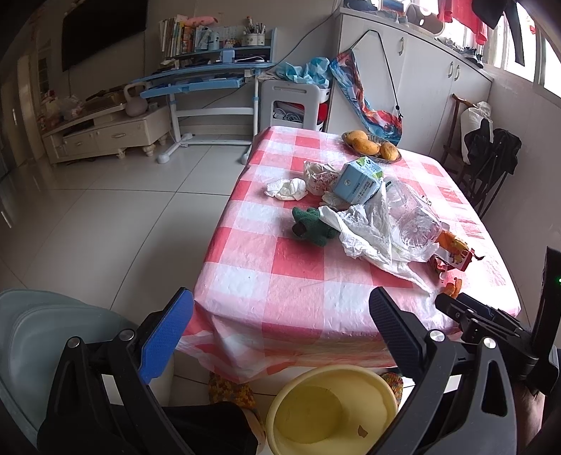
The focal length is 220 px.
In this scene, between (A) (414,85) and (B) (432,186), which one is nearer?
(B) (432,186)

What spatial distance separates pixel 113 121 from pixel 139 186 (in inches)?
26.10

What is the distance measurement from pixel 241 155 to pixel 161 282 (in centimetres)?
91.0

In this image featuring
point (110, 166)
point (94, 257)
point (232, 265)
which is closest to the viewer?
point (232, 265)

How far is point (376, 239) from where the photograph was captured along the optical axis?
0.227 meters

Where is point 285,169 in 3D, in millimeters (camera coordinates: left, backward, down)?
(-8, -371, -100)

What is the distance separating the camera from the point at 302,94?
1.029 meters

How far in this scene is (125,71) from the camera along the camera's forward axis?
3.496 feet

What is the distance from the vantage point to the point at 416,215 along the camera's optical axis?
21.3 centimetres

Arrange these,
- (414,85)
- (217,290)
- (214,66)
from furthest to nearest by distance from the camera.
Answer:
(414,85) → (214,66) → (217,290)

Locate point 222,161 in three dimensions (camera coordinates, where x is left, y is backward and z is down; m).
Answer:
(0.344, -1.228, -0.394)

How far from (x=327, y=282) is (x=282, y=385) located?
0.429 m

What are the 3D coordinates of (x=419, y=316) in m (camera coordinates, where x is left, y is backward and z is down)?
(-0.151, -0.187, 0.096)

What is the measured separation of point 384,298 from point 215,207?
914mm

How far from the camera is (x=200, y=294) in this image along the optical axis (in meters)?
0.194

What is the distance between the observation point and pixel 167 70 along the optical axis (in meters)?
0.921

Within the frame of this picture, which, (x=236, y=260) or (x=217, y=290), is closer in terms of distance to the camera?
(x=217, y=290)

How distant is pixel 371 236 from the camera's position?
0.753 ft

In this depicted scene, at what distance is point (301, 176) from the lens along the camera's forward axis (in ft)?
1.186

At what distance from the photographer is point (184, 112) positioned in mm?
1219

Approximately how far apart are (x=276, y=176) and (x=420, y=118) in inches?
51.82

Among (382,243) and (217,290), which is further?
(382,243)

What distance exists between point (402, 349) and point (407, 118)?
4.832 feet
